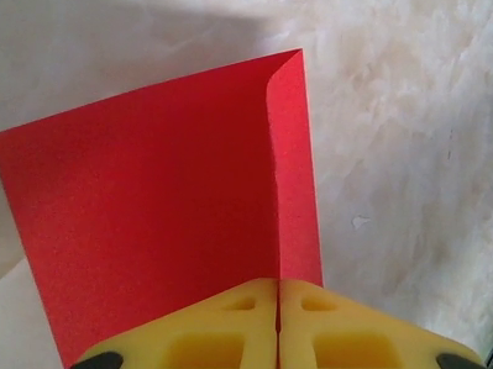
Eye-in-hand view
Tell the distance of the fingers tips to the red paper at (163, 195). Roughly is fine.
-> 4 centimetres
